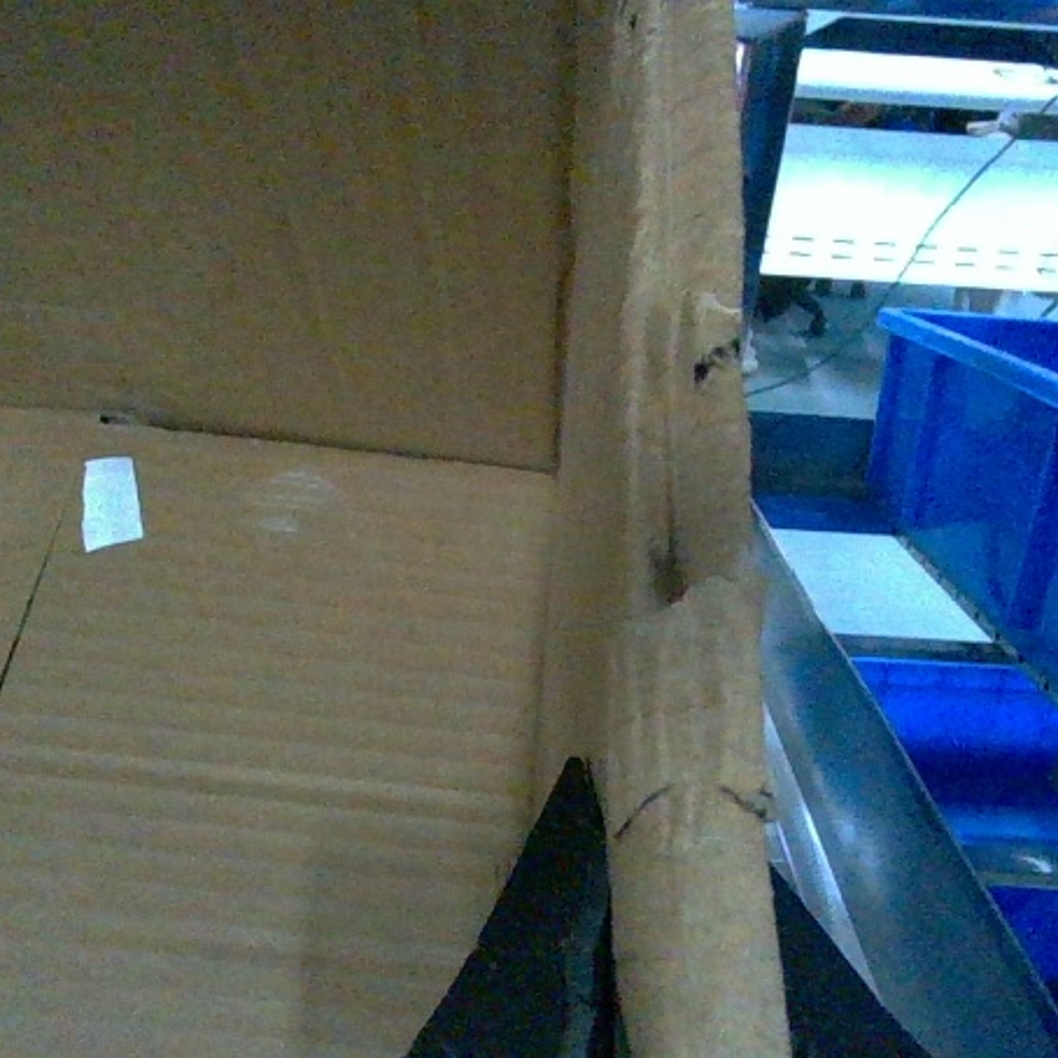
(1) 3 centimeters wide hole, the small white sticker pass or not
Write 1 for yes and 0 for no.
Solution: 1
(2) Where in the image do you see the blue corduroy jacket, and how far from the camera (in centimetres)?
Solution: Blue corduroy jacket not visible.
